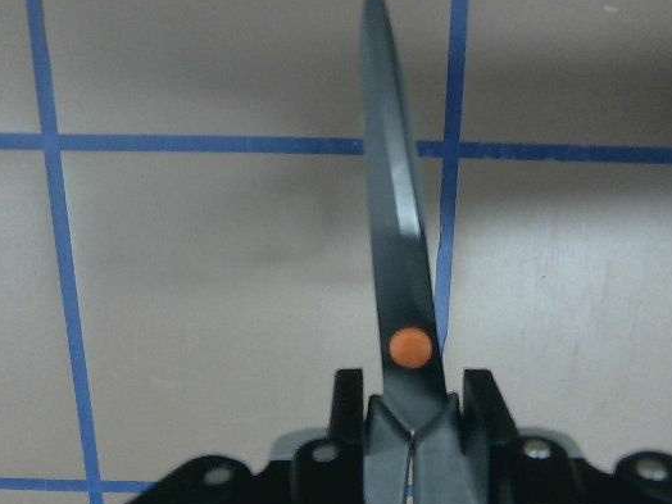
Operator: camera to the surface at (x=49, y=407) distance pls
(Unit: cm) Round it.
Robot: 42 cm
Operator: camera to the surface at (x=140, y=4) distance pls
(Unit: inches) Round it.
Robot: 14 in
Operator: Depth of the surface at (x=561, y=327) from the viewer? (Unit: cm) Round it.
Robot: 39 cm
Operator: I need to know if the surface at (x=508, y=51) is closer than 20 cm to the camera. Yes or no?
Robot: No
